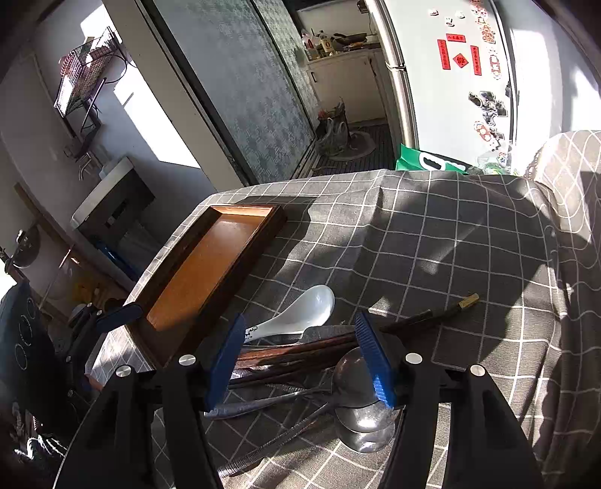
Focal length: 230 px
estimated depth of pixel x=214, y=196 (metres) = 0.506
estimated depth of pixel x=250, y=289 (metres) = 0.275
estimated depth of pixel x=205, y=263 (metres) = 0.327
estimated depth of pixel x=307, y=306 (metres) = 0.213
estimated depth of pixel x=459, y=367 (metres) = 0.133
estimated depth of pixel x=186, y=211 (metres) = 0.936
